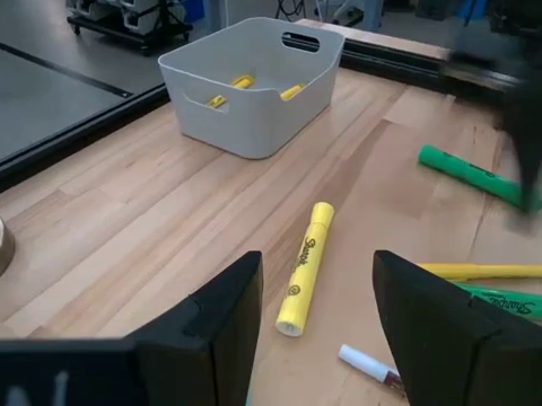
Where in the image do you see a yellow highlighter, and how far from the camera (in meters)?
[303,268], 0.261 meters

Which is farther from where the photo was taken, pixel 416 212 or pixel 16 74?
pixel 16 74

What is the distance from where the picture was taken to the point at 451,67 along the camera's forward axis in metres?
0.224

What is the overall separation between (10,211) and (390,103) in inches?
17.33

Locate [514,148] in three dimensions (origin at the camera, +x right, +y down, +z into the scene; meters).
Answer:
(0.141, -0.032, 0.204)

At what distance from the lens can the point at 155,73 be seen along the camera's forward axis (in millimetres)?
2611

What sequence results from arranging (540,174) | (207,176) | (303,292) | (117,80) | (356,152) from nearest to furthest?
(540,174)
(303,292)
(207,176)
(356,152)
(117,80)

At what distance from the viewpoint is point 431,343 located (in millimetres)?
71

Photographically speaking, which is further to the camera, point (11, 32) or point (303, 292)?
point (11, 32)

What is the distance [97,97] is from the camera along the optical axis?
2.356 metres

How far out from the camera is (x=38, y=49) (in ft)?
9.719

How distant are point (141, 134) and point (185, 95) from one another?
8.3 cm

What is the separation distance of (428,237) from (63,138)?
0.374 meters

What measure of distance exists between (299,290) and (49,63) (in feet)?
10.355

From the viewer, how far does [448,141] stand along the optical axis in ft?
1.358

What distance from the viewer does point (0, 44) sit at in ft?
9.864

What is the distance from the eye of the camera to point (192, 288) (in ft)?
0.885

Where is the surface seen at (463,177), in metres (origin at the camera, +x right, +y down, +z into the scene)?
(0.192, -0.025, 0.355)
